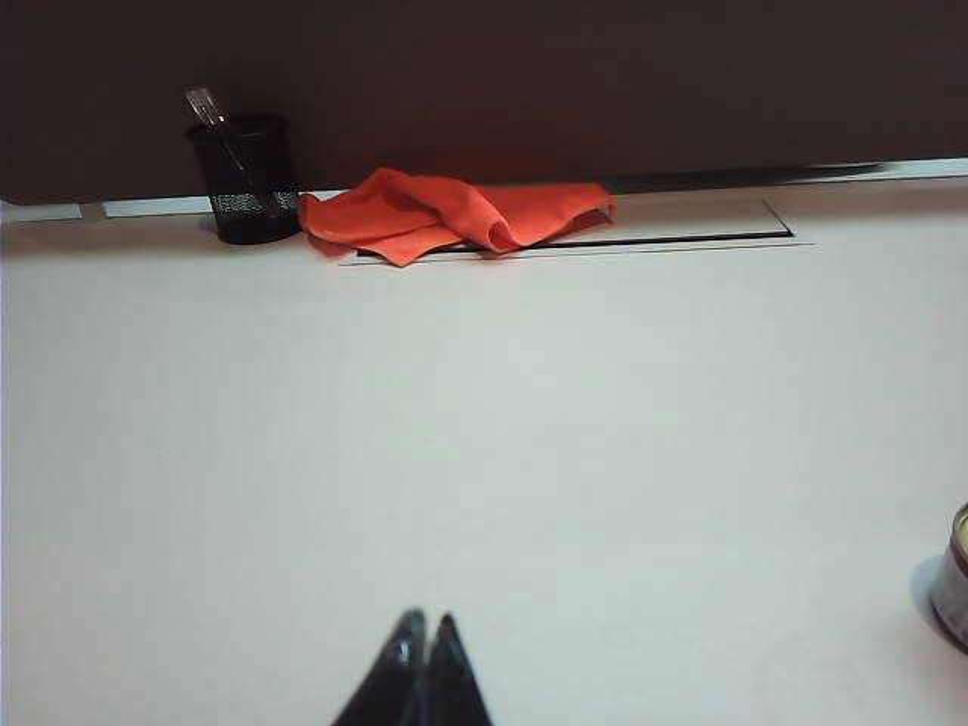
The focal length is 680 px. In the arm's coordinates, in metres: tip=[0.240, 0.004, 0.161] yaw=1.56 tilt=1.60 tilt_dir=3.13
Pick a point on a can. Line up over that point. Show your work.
Can: pixel (946, 601)
Spot straight below the gripper: below the image
Error right in the image ≈ 0.163 m
Error up in the image ≈ 0.120 m
Image right, in the arm's axes = (cos(yaw), sin(yaw)) = (cos(1.56), sin(1.56)) = (0.011, 1.000)
Image up, in the arm's axes = (-sin(yaw), cos(yaw)) = (-1.000, 0.011)
Move = error right × image right + error up × image up = 0.163 × (0.011, 1.000) + 0.120 × (-1.000, 0.011) = (-0.118, 0.164) m
Goal = tip + move = (0.240, 0.004) + (-0.118, 0.164) = (0.122, 0.168) m
Length of the move = √((-0.118)² + 0.164²) = 0.202 m
Lined up before moving (within 0.02 m)? 0.202 ≥ 0.02, so no
